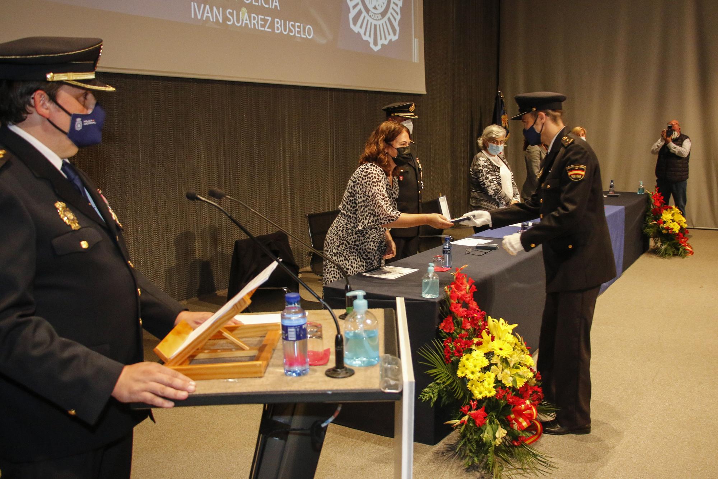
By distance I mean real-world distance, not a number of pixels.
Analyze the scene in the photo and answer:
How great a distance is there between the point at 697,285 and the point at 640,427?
344 centimetres

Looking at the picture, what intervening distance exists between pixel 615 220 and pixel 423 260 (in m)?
2.99

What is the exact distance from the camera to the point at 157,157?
15.3ft

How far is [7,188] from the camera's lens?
3.62ft

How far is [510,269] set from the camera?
3252mm

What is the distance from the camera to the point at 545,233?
2.62m

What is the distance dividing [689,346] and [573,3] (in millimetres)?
7752

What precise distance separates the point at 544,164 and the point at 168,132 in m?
3.13

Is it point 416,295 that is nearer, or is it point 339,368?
point 339,368

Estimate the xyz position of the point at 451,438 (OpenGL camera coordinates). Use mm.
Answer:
(433, -929, -2748)

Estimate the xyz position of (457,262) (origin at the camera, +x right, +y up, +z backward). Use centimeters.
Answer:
(55, -13, -332)

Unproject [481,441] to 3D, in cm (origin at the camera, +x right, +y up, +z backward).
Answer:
(52, -85, -249)

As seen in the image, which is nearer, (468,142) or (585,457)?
(585,457)

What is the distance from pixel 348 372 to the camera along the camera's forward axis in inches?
49.8

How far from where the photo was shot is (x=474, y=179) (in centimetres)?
512

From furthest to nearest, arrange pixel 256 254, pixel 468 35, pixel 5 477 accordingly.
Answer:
pixel 468 35
pixel 256 254
pixel 5 477

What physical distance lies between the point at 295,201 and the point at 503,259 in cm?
313

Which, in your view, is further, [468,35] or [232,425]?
[468,35]

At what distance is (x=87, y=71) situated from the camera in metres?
1.28

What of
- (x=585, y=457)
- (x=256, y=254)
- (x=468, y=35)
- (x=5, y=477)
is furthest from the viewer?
(x=468, y=35)

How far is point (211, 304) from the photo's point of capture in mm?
4996

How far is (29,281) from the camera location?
3.59 feet

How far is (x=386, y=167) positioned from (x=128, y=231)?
7.45 ft
